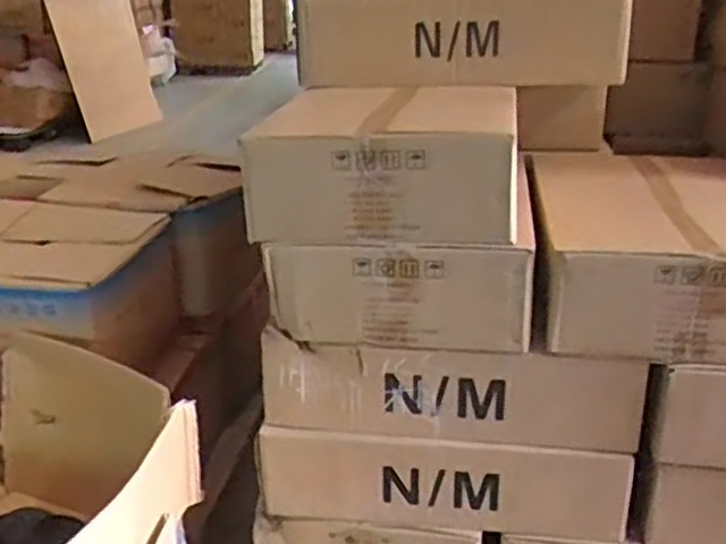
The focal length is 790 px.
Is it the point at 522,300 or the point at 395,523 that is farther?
the point at 395,523

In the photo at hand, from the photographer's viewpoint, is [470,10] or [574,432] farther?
[470,10]

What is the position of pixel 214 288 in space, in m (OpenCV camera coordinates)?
(-0.415, 0.046, 2.201)

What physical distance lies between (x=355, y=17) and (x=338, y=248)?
0.60 m

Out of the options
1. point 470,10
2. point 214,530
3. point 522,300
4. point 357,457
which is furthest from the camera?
point 214,530

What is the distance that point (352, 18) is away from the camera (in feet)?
5.39

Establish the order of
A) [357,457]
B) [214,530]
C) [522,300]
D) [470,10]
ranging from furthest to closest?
1. [214,530]
2. [470,10]
3. [357,457]
4. [522,300]

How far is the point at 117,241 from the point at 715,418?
4.257 ft

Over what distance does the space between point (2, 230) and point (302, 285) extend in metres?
0.90

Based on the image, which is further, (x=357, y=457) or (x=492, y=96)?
(x=492, y=96)

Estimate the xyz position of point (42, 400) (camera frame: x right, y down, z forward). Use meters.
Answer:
(-0.668, 0.268, 1.627)

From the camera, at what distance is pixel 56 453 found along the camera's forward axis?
1649 mm

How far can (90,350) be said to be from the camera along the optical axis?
1.57 m

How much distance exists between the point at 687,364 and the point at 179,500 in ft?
2.94

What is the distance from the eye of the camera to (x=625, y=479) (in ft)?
4.63

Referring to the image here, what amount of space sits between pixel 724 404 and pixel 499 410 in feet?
1.20

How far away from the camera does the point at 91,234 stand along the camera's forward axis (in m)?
1.83

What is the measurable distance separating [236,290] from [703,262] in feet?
4.45

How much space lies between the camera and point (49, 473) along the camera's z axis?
5.446ft

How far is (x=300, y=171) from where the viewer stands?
1.28 m

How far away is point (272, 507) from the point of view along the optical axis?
1514 millimetres

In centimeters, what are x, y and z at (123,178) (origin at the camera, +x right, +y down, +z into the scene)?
(-69.4, -27.1, 226.4)

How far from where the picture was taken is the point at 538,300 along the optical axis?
50.92 inches
